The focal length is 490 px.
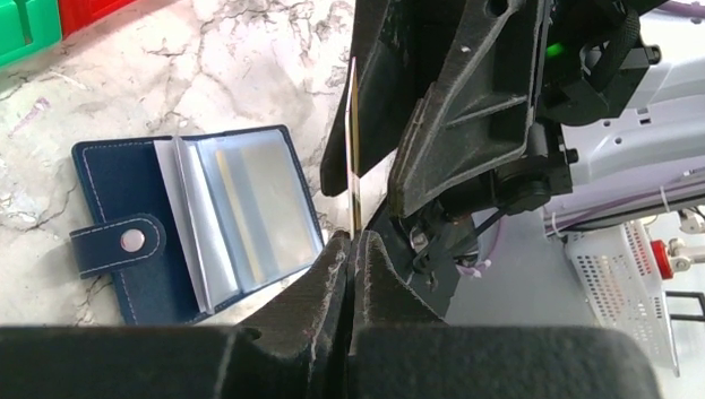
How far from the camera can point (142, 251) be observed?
0.21 metres

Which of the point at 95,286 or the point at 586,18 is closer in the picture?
the point at 95,286

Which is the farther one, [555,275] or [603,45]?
[555,275]

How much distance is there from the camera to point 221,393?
0.106 ft

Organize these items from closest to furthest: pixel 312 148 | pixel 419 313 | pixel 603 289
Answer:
1. pixel 419 313
2. pixel 312 148
3. pixel 603 289

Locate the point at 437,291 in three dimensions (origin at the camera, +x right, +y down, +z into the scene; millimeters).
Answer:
(83, 89, 479)

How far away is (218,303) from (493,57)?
0.639 ft

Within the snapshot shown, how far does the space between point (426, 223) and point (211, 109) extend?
23.8 cm

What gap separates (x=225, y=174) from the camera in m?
0.31

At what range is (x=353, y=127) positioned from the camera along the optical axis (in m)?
0.17

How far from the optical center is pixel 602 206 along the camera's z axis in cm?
75.8

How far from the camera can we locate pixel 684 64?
0.946 ft

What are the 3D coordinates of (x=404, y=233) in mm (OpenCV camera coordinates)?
(49, 31, 454)

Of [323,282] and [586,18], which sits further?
[586,18]

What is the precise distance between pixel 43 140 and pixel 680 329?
296.6 cm

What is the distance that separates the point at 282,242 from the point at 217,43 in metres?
0.14

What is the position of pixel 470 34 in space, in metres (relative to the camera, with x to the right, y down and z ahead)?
(0.041, -0.058, 0.167)

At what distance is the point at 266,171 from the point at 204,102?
5.9 centimetres

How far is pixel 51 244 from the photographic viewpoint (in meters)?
0.23

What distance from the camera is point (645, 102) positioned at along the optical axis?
1.033ft

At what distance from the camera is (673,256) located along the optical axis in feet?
4.21

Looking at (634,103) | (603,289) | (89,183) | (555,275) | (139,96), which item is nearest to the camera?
(89,183)

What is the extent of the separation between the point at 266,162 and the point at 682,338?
2808 mm
